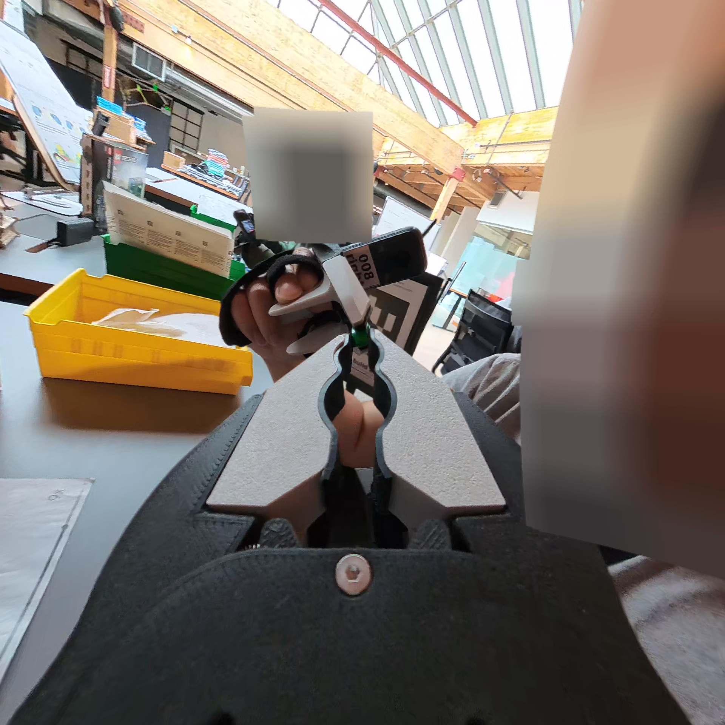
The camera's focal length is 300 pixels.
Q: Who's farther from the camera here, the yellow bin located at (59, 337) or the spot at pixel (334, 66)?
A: spot at pixel (334, 66)
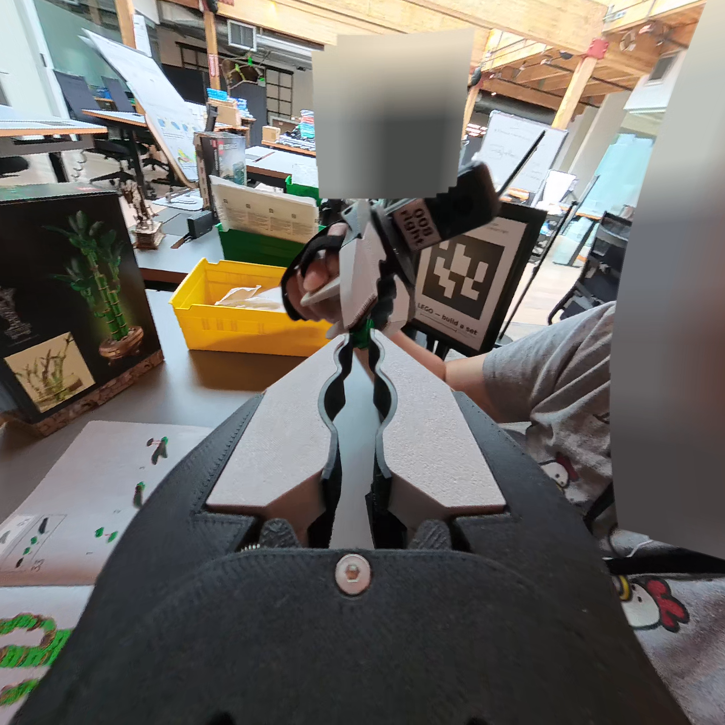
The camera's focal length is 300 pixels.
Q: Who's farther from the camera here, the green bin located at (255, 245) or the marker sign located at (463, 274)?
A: green bin
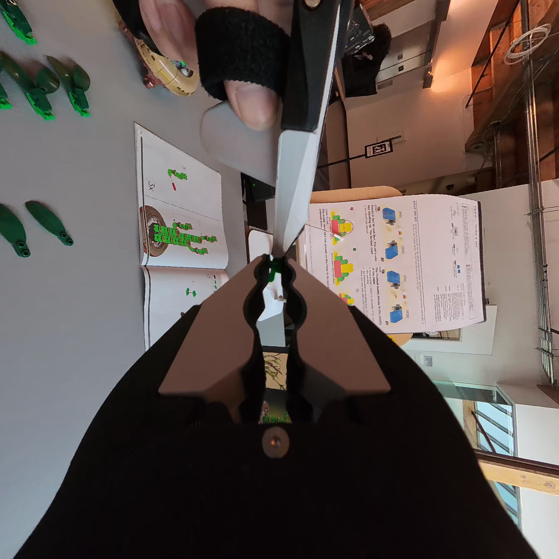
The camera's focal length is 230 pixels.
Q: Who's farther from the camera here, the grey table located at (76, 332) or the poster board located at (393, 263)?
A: poster board
